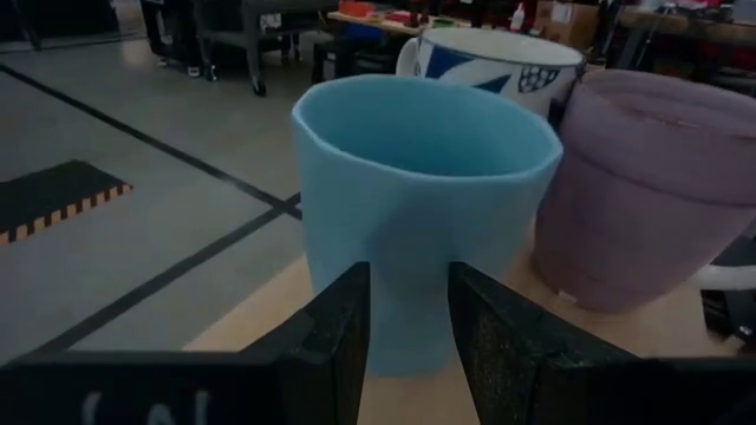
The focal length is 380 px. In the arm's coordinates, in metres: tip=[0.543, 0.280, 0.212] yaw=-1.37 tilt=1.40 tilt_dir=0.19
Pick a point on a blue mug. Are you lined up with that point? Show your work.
Blue mug: pixel (429, 158)
Spot straight below the gripper: (415, 283)
Gap right in the image ≈ 0.009 m
Gap up in the image ≈ 0.070 m
Image right, in the arm's axes = (cos(yaw), sin(yaw)) = (cos(-1.37), sin(-1.37)) = (0.199, -0.980)
Image up, in the arm's axes = (-sin(yaw), cos(yaw)) = (0.980, 0.199)
Move = gap right · image right + gap up · image up = 0.009 · (0.199, -0.980) + 0.070 · (0.980, 0.199) = (0.070, 0.005) m
Goal = tip + move = (0.543, 0.280) + (0.070, 0.005) = (0.613, 0.285) m
Length of the move = √(0.070² + 0.005²) = 0.070 m
Lined up (within 0.02 m)? 0.070 ≥ 0.02, so no
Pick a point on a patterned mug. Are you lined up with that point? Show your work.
Patterned mug: pixel (478, 58)
Spot straight below the gripper: (415, 283)
Gap right in the image ≈ 0.029 m
Gap up in the image ≈ 0.100 m
Image right, in the arm's axes = (cos(yaw), sin(yaw)) = (cos(-1.37), sin(-1.37)) = (0.199, -0.980)
Image up, in the arm's axes = (-sin(yaw), cos(yaw)) = (0.980, 0.199)
Move = gap right · image right + gap up · image up = 0.029 · (0.199, -0.980) + 0.100 · (0.980, 0.199) = (0.104, -0.009) m
Goal = tip + move = (0.543, 0.280) + (0.104, -0.009) = (0.647, 0.271) m
Length of the move = √(0.104² + (-0.009)²) = 0.104 m
Lined up (within 0.02 m)? 0.104 ≥ 0.02, so no
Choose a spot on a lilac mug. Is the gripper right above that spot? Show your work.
Lilac mug: pixel (646, 208)
Spot straight below the gripper: (415, 283)
Gap right in the image ≈ 0.097 m
Gap up in the image ≈ 0.051 m
Image right, in the arm's axes = (cos(yaw), sin(yaw)) = (cos(-1.37), sin(-1.37)) = (0.199, -0.980)
Image up, in the arm's axes = (-sin(yaw), cos(yaw)) = (0.980, 0.199)
Move = gap right · image right + gap up · image up = 0.097 · (0.199, -0.980) + 0.051 · (0.980, 0.199) = (0.069, -0.085) m
Goal = tip + move = (0.543, 0.280) + (0.069, -0.085) = (0.612, 0.195) m
Length of the move = √(0.069² + (-0.085)²) = 0.109 m
Lined up (within 0.02 m)? 0.109 ≥ 0.02, so no
